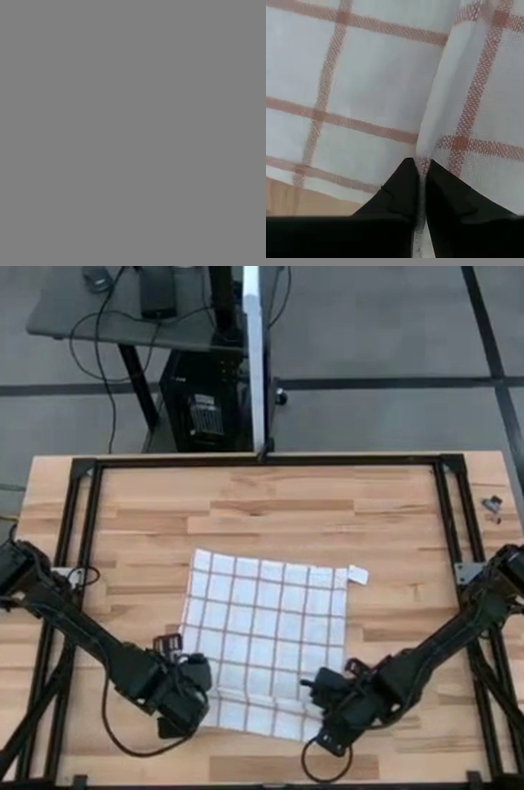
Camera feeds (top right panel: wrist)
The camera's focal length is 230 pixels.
[INFO] depth of pixel x=314, y=184: 134 millimeters.
[INFO] measured depth of pixel x=386, y=53: 123 millimeters.
[INFO] sensor-to-pixel x=479, y=166 distance: 125 millimeters.
[INFO] pixel x=270, y=84 range from camera: 132 millimeters.
[INFO] pixel x=374, y=179 depth from viewpoint: 132 millimeters.
